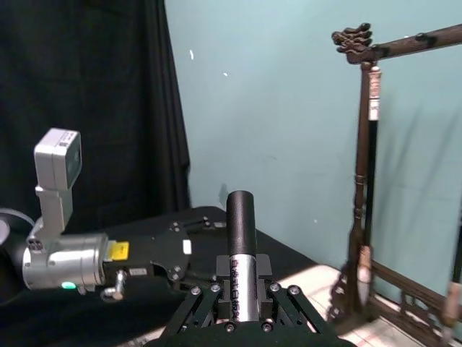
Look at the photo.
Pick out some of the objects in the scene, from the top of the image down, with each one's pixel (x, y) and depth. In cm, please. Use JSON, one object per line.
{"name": "black curtain", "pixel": [103, 70], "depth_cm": 82.2}
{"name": "calligraphy brush", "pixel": [364, 269], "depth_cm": 31.6}
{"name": "dark wooden brush rack", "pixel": [419, 315], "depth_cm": 28.8}

